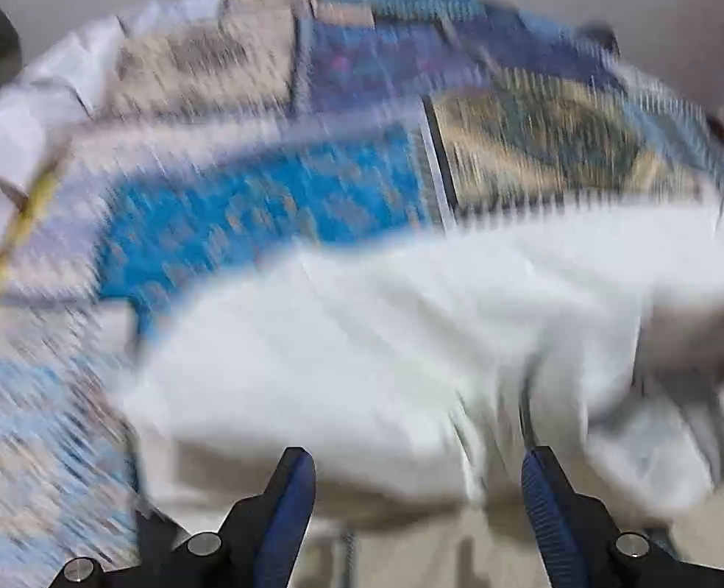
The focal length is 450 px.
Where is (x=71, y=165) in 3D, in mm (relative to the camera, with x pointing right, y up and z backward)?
(-280, 128, -354)

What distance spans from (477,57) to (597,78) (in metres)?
0.16

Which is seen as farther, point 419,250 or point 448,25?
point 448,25

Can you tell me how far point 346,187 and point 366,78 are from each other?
0.21 meters

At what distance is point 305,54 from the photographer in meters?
0.48

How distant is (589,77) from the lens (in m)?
0.43

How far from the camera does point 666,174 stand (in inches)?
12.78

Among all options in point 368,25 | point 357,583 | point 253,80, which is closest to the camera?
point 357,583

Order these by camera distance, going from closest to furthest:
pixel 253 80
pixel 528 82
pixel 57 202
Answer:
pixel 57 202 < pixel 528 82 < pixel 253 80

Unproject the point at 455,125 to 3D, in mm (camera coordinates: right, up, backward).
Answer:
(71, 137, -342)

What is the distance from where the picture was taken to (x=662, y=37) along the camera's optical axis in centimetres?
138.7

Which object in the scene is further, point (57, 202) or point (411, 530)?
point (57, 202)

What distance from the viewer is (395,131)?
34.6cm

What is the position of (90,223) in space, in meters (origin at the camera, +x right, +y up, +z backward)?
(-0.213, 0.060, -0.304)

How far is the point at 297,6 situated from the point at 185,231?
398 millimetres

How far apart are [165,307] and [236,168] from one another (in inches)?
5.09

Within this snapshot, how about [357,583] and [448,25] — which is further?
[448,25]

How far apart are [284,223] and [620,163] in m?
0.27

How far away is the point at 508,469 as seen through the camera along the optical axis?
0.20 m

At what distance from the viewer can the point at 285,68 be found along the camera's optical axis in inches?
18.29

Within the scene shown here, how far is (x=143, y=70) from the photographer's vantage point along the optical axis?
1.467 ft

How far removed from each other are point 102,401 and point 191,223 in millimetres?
143

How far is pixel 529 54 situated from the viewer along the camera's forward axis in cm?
45.1
